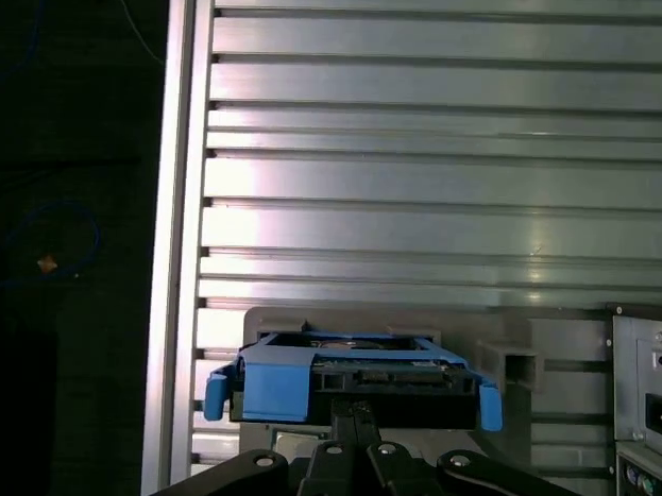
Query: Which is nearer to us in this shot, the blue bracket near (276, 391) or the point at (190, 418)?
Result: the blue bracket near (276, 391)
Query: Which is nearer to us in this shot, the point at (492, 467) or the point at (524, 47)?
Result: the point at (492, 467)
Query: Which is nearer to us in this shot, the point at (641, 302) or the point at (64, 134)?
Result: the point at (641, 302)
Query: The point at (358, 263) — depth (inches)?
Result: Around 12.9 inches.
